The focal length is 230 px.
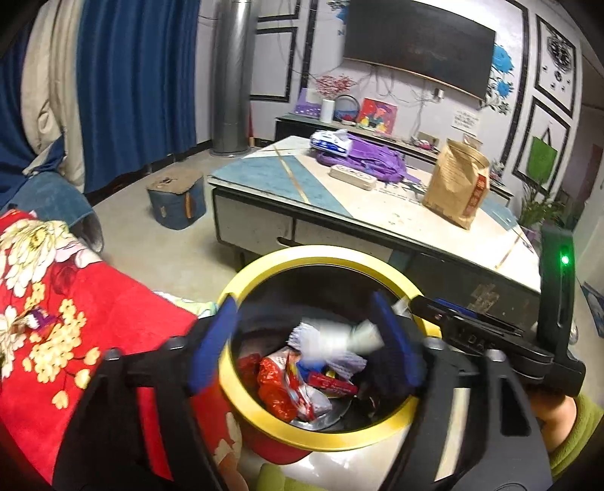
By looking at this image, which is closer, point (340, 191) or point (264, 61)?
point (340, 191)

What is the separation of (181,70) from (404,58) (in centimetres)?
183.9

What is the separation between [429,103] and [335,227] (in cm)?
170.1

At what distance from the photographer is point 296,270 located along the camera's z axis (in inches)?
13.27

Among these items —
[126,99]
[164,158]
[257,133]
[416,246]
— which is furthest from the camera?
[257,133]

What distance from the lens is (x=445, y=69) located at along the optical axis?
1.198 metres

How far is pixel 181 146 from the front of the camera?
180.7 centimetres

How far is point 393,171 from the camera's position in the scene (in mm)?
834

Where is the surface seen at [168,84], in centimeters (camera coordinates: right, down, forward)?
(-111.9, -131.2, 139.1)

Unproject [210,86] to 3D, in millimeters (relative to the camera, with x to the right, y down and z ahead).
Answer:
(-912, -1546, 1827)

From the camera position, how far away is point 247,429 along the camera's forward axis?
6.49 inches

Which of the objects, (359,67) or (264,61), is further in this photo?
(264,61)

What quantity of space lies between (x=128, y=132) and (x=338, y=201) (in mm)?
1715

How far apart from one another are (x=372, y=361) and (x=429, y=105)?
198.9 centimetres

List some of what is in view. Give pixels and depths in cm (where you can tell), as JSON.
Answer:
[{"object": "brown paper bag", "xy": [457, 181], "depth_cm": 58.2}, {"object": "red flowered blanket", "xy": [76, 302]}, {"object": "purple backpack", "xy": [373, 159], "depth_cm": 86.7}, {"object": "blue stool", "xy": [175, 199], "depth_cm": 103.6}, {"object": "low table", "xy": [377, 211], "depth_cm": 63.7}]

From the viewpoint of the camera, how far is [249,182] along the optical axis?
69.2 cm

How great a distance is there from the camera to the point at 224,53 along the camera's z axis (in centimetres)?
148.6

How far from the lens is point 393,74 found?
146.5cm
